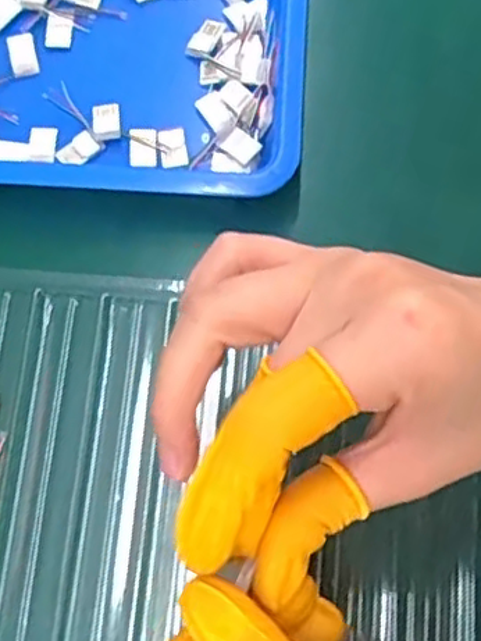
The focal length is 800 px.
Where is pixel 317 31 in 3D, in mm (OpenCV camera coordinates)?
(37, -138, 381)

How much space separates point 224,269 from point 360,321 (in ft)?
0.15

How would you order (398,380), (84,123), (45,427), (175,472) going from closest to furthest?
(398,380) → (175,472) → (45,427) → (84,123)

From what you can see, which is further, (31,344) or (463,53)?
(463,53)

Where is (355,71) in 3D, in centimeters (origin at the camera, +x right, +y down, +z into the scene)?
(5.3, -11.6, 37.4)

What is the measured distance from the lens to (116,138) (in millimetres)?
351

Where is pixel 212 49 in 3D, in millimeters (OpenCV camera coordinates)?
(-13, -123, 362)

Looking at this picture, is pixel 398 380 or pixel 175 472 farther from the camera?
pixel 175 472

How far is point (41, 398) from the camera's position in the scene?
12.74 inches

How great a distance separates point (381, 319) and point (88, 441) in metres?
0.17

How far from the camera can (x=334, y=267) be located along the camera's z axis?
215 millimetres

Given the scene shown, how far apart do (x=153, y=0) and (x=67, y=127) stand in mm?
76

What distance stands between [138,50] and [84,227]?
0.09 metres

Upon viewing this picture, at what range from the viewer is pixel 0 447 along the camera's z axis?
316 mm

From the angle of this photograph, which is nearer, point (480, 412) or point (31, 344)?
point (480, 412)

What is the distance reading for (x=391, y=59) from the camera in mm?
373

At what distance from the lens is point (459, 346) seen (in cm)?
19.4

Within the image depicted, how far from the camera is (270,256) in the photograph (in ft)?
0.74

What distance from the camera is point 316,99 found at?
0.38 metres

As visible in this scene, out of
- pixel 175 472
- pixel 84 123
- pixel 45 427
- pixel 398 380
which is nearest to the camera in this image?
pixel 398 380

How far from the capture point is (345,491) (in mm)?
217

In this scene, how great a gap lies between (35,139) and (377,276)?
0.21 m

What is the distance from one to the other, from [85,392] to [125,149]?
0.11 meters
